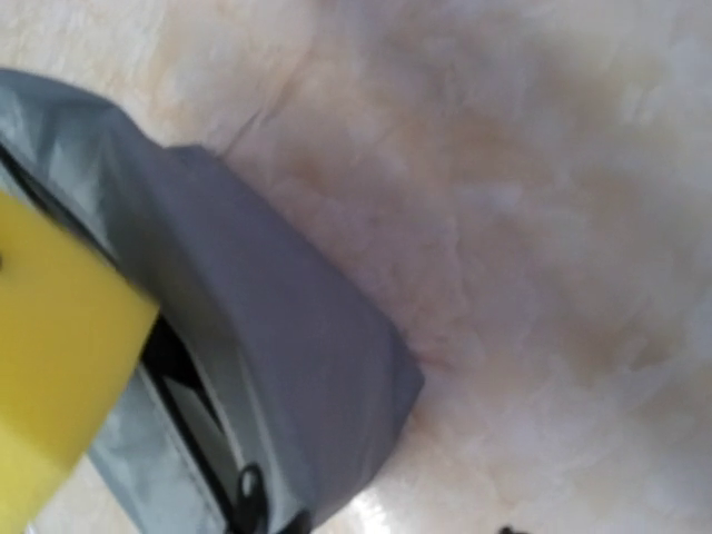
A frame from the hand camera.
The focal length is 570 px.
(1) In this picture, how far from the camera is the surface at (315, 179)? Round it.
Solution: 23cm.
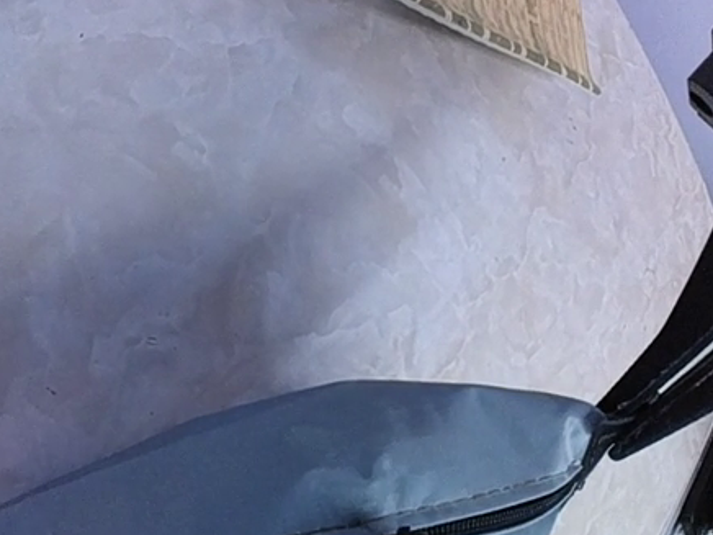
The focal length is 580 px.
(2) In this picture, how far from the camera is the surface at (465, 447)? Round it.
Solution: 11cm.
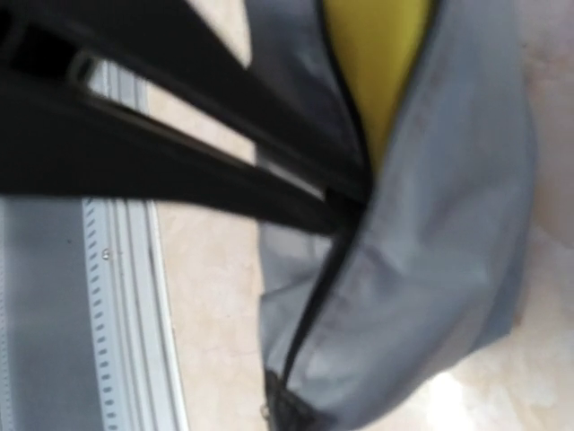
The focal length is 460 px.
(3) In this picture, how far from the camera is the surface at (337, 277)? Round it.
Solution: 8cm.
